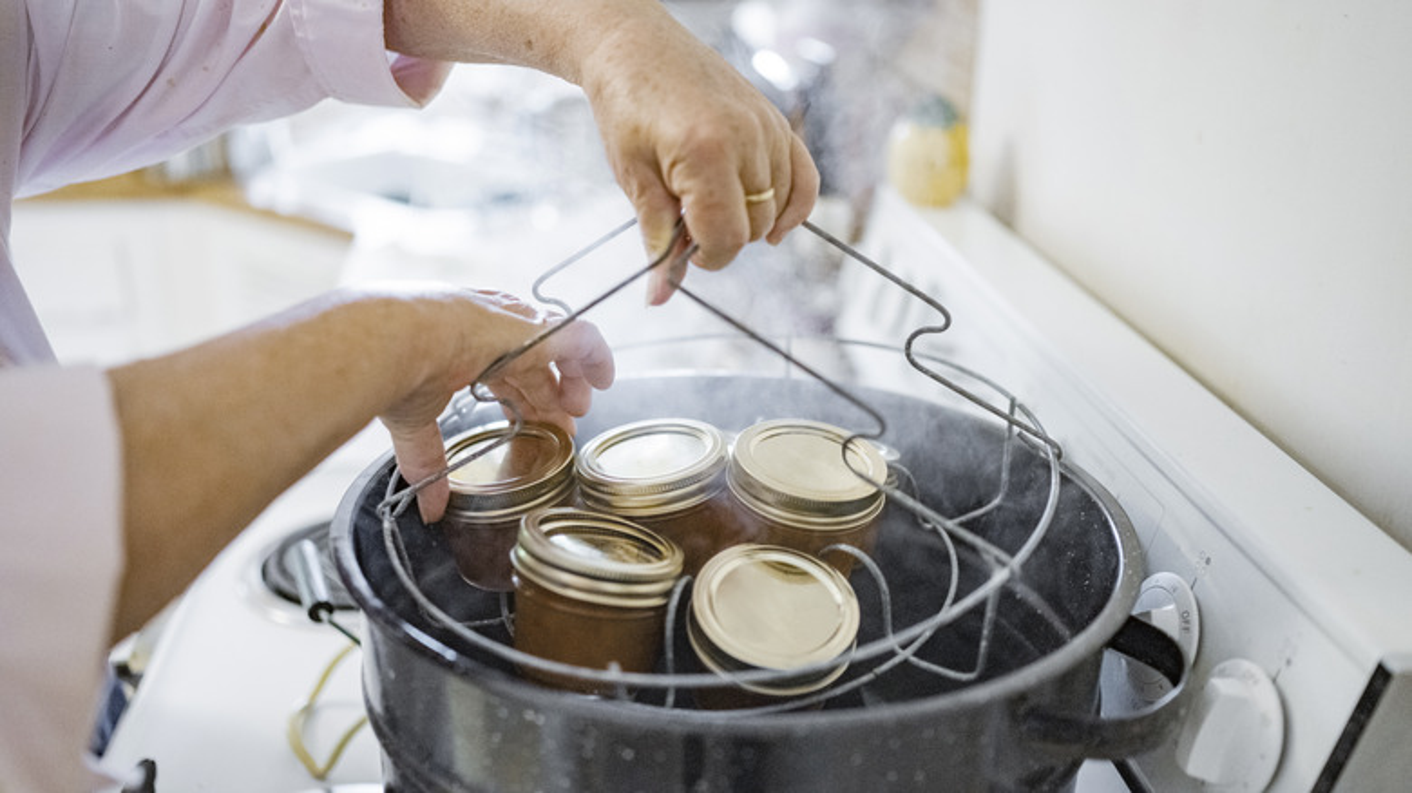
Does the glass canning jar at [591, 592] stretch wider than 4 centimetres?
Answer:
Yes
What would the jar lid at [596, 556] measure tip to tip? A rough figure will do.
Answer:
Approximately 7 centimetres
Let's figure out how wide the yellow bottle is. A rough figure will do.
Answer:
Approximately 7 centimetres
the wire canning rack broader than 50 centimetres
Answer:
No
